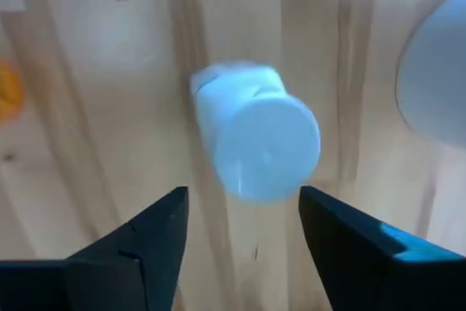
<question>How long is a straight line from the fingertips to the white bottle @ <256, 142>?</question>
<answer>3.7 cm away.</answer>
